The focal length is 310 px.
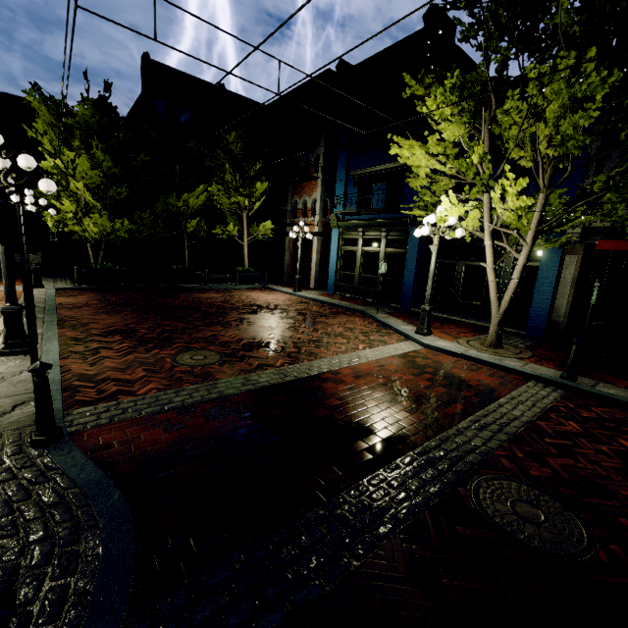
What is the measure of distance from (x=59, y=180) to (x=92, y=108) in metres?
3.03

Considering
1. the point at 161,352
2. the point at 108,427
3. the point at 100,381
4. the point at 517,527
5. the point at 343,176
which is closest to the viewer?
the point at 517,527

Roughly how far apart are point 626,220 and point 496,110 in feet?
13.1

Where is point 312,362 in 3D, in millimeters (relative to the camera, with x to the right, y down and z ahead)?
(-31, 1038, 6711)

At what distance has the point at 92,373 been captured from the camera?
17.7 ft

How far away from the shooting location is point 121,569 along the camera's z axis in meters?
2.19

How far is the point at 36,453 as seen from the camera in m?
3.15

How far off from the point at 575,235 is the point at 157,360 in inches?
463

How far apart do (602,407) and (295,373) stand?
18.1ft

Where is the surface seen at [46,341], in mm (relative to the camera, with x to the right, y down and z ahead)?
(-5395, 564, 6336)

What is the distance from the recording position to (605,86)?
5.81 m

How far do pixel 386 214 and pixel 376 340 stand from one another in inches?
328

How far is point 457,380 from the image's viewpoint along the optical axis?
6320mm

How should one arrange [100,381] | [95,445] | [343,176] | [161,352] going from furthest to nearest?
[343,176] → [161,352] → [100,381] → [95,445]

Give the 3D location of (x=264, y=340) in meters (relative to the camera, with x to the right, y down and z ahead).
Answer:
(-1.28, 0.67, 8.14)

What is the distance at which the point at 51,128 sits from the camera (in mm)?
11938

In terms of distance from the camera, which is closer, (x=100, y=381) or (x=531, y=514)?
(x=531, y=514)

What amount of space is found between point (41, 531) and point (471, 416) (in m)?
5.16

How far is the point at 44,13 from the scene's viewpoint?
78812 millimetres

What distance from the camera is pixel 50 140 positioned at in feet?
41.4

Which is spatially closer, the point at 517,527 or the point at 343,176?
the point at 517,527

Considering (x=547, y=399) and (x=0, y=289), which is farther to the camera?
(x=0, y=289)

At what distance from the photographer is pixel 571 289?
31.9 feet
